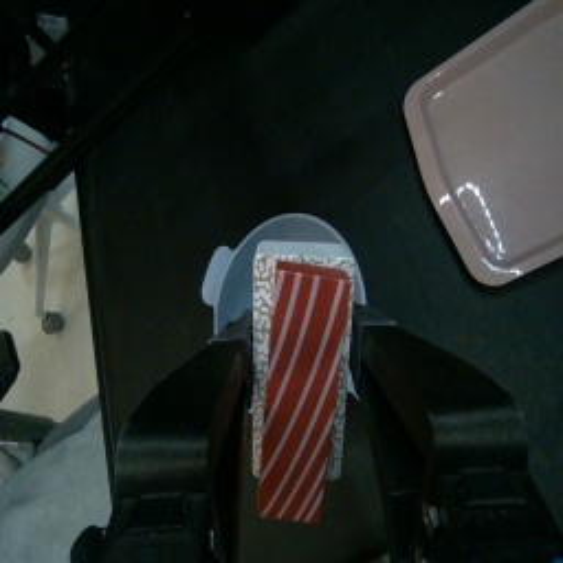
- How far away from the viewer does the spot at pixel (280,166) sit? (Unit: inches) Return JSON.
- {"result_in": 14.9}
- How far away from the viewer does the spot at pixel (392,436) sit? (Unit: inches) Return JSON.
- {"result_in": 4.4}
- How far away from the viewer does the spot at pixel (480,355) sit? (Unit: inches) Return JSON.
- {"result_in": 10.4}
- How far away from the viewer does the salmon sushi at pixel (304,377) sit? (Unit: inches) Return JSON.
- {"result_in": 4.6}
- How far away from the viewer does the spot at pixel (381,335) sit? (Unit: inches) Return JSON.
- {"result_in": 4.3}
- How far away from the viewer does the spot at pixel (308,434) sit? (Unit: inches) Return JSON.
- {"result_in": 4.7}
